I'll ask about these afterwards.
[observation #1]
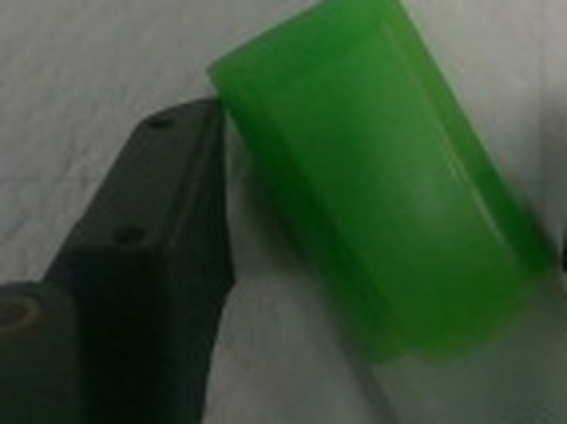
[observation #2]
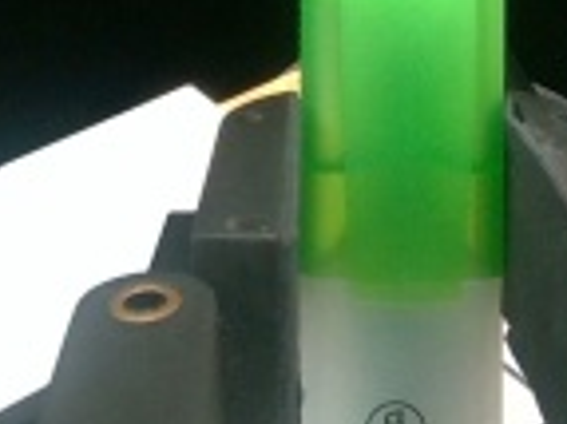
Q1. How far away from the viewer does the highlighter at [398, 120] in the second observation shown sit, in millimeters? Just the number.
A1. 87

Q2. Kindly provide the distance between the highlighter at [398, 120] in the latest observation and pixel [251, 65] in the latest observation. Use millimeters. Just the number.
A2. 1324

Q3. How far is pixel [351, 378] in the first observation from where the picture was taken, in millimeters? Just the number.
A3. 114

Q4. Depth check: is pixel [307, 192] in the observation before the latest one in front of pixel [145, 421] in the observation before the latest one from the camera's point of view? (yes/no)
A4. no

